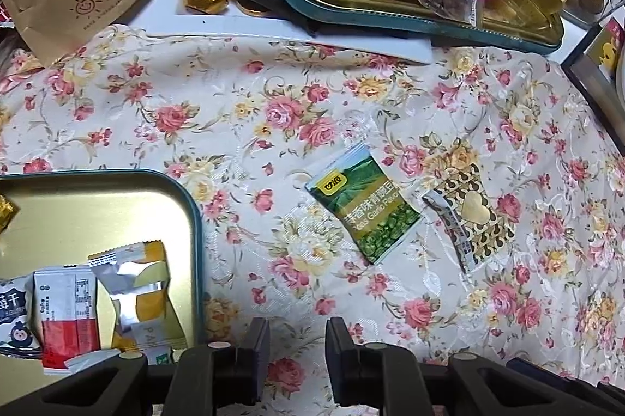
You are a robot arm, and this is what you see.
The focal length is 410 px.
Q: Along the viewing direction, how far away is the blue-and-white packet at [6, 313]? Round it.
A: 22 cm, roughly.
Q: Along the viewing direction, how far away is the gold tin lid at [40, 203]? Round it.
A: 25 cm, roughly.
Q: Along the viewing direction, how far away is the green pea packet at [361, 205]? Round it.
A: 28 cm, roughly.
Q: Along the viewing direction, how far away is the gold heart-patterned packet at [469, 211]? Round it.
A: 28 cm, roughly.
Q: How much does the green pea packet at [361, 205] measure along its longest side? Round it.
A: That's around 7 cm.
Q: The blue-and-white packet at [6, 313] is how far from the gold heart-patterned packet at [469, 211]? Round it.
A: I get 34 cm.
